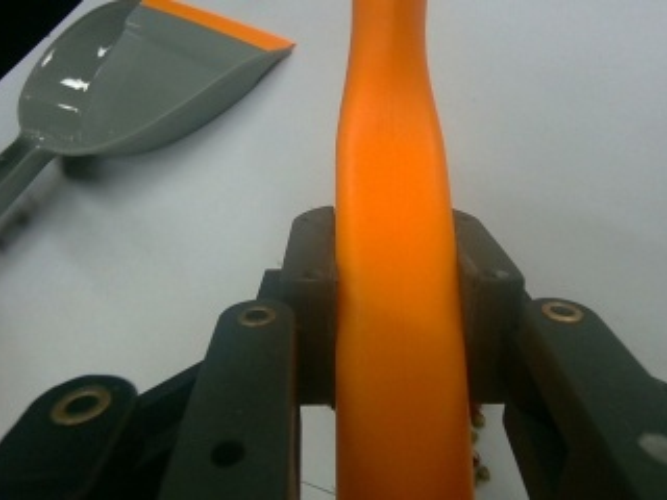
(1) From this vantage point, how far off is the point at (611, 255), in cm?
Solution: About 17.2 centimeters
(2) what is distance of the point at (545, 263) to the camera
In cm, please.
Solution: About 18.0 centimeters
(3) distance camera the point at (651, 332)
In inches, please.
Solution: About 6.2 inches
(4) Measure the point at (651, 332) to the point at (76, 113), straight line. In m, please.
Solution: About 0.363 meters
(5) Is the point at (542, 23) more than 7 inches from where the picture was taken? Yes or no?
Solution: Yes
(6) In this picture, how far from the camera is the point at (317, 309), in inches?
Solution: About 3.1 inches
